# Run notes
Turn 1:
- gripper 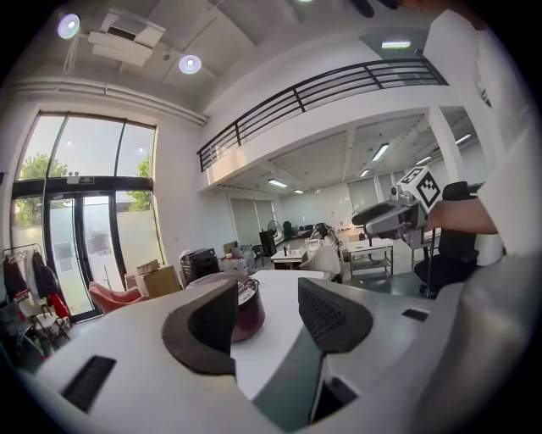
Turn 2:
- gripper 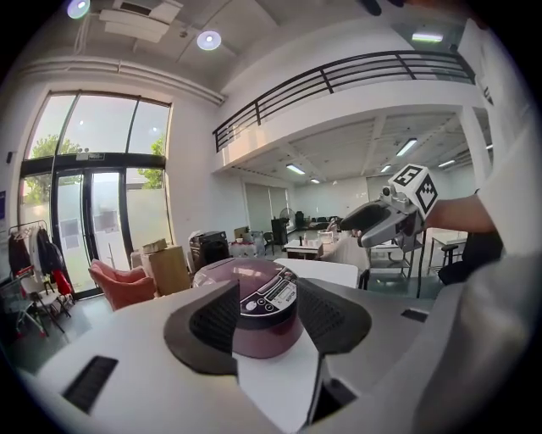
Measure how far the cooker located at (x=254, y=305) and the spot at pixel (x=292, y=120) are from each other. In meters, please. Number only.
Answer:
2.49
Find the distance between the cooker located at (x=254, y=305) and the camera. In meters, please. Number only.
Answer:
0.23
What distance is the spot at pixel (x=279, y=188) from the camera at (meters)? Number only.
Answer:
6.11
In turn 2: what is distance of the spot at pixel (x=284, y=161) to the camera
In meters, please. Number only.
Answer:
3.78
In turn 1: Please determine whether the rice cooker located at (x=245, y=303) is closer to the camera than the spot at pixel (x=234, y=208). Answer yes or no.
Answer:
Yes
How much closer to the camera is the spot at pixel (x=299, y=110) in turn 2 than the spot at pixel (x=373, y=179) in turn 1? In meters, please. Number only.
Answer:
2.90
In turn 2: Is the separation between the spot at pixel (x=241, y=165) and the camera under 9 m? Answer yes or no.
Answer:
Yes
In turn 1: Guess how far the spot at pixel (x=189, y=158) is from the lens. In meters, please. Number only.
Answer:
3.24
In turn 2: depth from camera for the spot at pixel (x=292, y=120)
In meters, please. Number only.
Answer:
1.86
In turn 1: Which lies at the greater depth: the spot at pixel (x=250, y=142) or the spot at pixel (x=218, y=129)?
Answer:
spot at pixel (x=218, y=129)
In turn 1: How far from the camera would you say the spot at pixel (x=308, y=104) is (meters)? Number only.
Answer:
1.91
